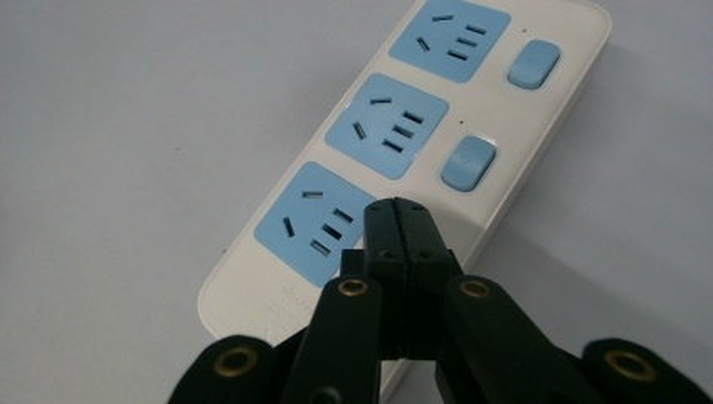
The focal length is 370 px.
> I wonder if the point at (426, 278) is further away from the camera than the point at (653, 186).
No
> Is the point at (451, 369) set back farther from the camera than the point at (429, 108)?
No
> Checking: how far is the point at (518, 116) from my camera right now?
The camera is 11.7 cm from the point at (518, 116).
> Estimate, in the real 3D scene, the distance from the point at (518, 116) to the point at (429, 108).
It comes to 2.9 cm.
> What depth would a depth sensor at the camera report for the point at (68, 303)?
Estimated at 17.8 cm.
> Range to the point at (301, 300)?
11.5 cm.
